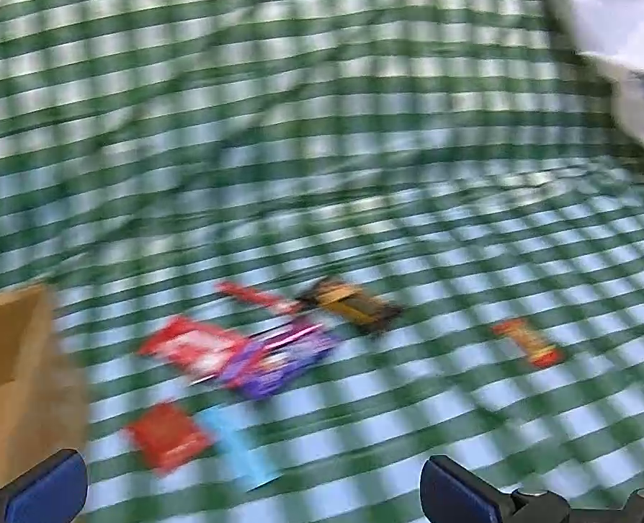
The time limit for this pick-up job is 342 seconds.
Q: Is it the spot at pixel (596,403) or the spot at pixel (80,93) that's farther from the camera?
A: spot at pixel (80,93)
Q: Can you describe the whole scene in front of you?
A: A green and white checked cloth covers the surface and extends up behind it. Small wrapped items in red, purple, light blue, and black and gold are grouped left of center, while a red and gold one lies apart on the right. A brown, cardboard-like object is partly visible at the left edge, a white object is at the upper right, and dark blue and black gripper fingers show at the bottom.
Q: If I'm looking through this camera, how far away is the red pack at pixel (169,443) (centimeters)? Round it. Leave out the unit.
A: 43
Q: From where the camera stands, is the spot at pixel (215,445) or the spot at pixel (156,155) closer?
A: spot at pixel (215,445)
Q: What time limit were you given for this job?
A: 342 seconds
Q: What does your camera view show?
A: Several colorful small packets, which look like wrapped snacks or candy, lie on a green and white checked cloth, with part of a brown box-like object at the left edge.
